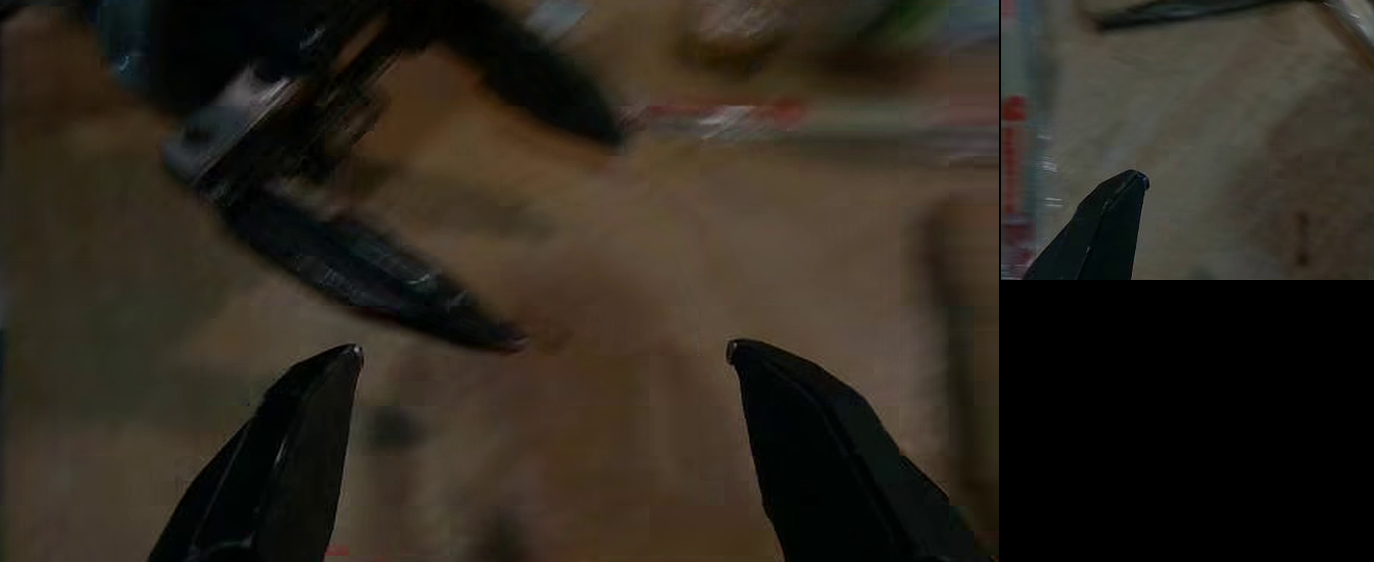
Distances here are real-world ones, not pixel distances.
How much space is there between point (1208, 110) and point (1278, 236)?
0.190ft

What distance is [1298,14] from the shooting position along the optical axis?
20.0 centimetres

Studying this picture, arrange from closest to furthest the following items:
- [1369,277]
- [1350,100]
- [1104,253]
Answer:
[1104,253] → [1369,277] → [1350,100]

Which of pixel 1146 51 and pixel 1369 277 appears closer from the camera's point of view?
pixel 1369 277

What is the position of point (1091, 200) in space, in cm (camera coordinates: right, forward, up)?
(-1.9, 8.8, -1.2)

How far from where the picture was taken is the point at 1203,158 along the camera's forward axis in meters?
0.159

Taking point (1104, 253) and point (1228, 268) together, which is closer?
point (1104, 253)

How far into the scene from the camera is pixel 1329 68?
181mm

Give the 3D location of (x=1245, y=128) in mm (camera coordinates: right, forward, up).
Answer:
(23, 166, 5)

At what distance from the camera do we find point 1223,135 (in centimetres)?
16.4

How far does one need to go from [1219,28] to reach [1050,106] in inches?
3.23

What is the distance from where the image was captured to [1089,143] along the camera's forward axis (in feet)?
0.533

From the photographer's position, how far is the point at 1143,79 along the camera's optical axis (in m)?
0.180

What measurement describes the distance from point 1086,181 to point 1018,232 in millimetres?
27

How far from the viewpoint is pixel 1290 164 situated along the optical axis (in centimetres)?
15.6

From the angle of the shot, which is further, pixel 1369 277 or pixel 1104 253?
pixel 1369 277

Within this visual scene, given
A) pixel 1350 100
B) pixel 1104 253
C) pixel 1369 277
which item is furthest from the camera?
pixel 1350 100

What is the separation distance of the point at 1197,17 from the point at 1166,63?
31mm

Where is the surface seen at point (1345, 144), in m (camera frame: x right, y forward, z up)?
(0.062, 0.160, -0.002)

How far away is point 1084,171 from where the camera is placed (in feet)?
0.512

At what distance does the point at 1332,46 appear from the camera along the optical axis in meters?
0.188
